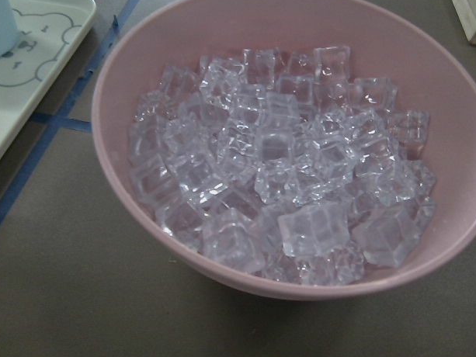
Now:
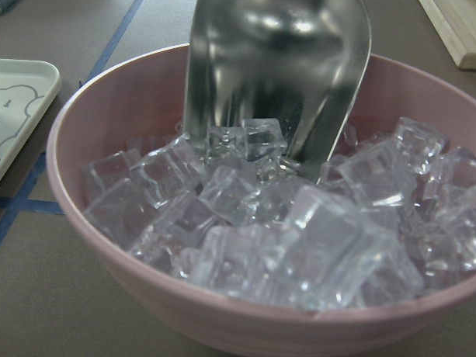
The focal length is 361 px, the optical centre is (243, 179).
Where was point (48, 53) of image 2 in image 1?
out of view
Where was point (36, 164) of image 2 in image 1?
[74, 88]
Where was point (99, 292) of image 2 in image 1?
hidden
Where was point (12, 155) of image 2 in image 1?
[52, 77]
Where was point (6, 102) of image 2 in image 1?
[43, 28]
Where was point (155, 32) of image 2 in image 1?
out of view
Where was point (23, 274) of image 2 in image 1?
[65, 180]
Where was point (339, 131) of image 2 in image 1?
moved
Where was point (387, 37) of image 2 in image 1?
[406, 6]
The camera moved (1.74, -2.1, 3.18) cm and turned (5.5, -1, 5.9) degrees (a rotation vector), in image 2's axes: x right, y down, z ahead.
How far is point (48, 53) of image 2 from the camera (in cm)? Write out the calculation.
Same point in image 1: out of view, so can't triangulate
Depth by eye ≈ 37.1 cm
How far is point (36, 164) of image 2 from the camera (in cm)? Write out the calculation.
Same point in image 1: (74, 88)
Lens distortion: small
With the camera's turn undone = (74, 88) rotated by (-5.5, 1, -5.9) degrees = (78, 142)
Disparity in x = 78 - 36 = 42 px
Pixels from centre = 78 - 243 = -165 px
Depth = (focal length * move right - pixels from centre * move ahead) / disparity = (361 * 1.74 - (-165) * 3.18) / 42 = (628.14 - (-524.7)) / 42 = 1152.84 / 42 = 27.4 cm
